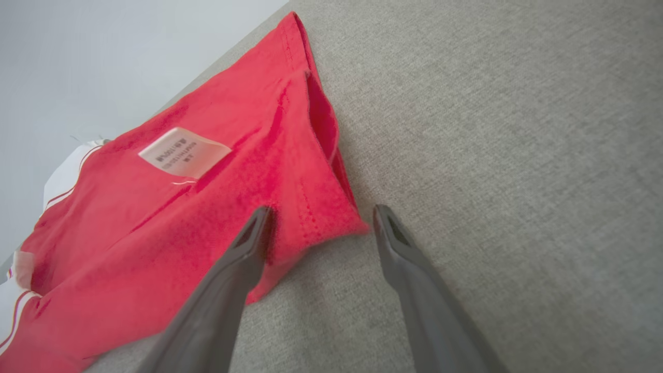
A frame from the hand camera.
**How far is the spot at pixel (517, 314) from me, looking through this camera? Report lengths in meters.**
0.075m.

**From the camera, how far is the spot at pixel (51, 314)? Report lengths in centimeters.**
16.3cm.

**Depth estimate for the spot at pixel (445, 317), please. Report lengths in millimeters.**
63mm.

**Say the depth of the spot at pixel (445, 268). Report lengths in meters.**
0.089m.

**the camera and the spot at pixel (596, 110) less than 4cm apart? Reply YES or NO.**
NO.

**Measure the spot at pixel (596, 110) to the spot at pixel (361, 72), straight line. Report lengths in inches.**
4.4in.

